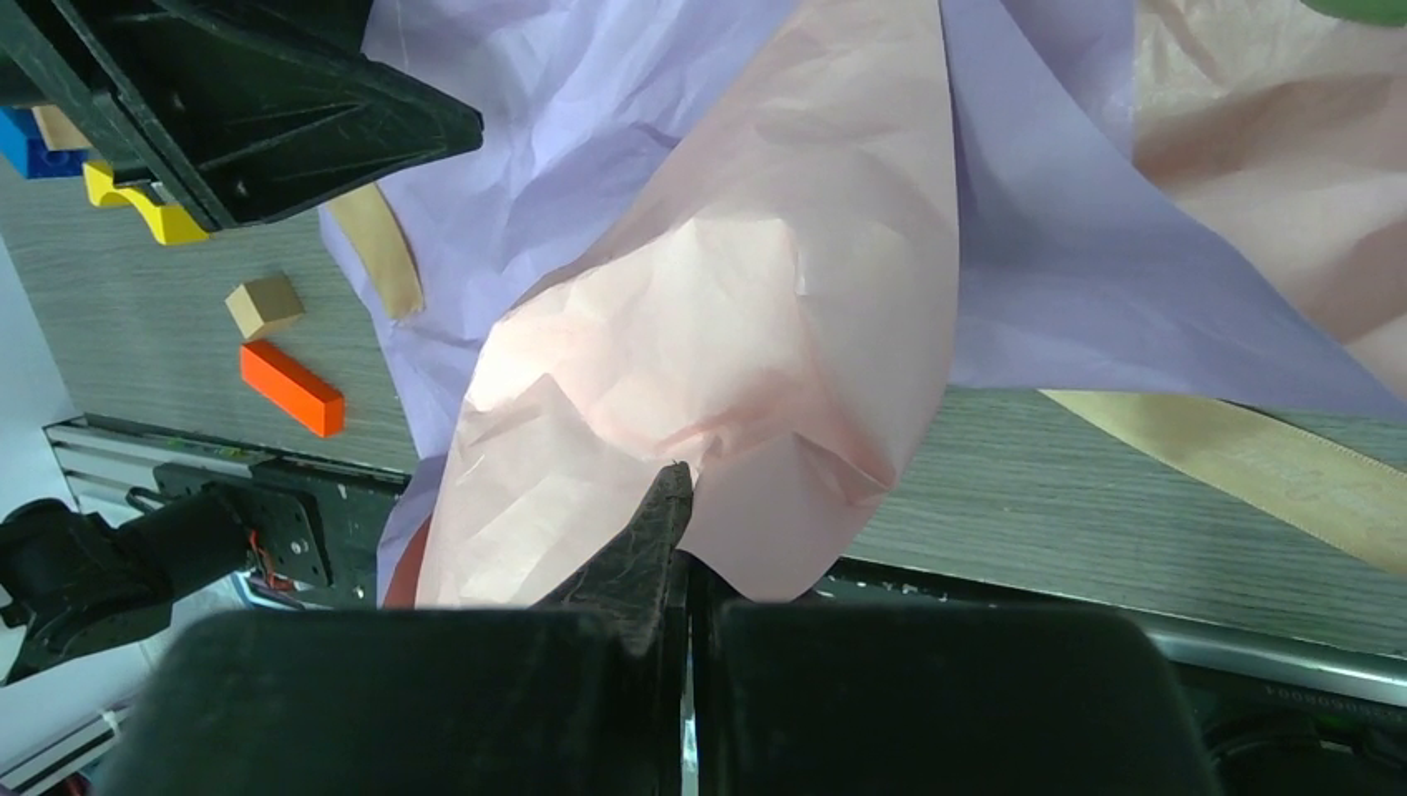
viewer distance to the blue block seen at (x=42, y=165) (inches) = 17.6
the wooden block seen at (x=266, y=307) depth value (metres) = 0.389
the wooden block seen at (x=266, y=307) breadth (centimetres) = 3.6
